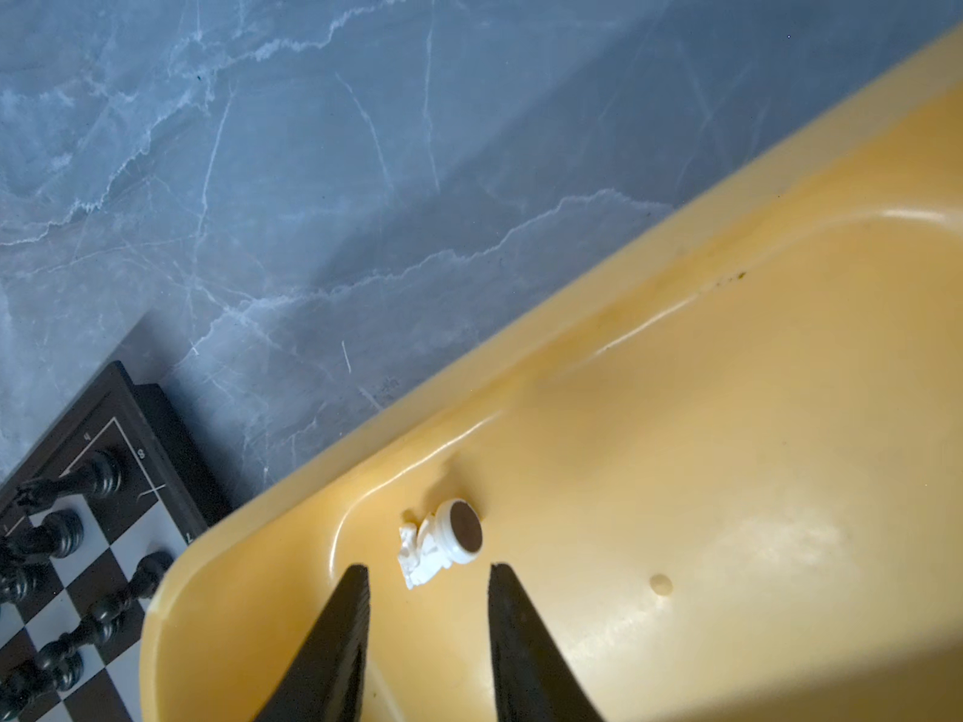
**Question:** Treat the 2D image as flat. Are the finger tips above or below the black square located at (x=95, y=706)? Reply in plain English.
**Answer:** In the 2D image, the finger tips are above the black square located at (x=95, y=706).

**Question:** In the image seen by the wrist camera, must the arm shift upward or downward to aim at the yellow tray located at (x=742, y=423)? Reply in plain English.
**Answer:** Direction: up.

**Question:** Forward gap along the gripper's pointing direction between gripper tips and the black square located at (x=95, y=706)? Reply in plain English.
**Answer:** It's 0.032 m.

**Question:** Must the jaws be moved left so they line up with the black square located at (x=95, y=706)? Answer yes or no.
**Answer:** yes

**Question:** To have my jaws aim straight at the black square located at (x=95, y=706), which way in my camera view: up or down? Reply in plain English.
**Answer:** In the picture, down.

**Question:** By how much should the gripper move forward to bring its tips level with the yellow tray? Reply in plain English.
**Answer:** 0.029 m.

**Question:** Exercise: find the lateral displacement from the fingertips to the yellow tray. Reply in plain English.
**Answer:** My estimate is 0.088 m to the right.

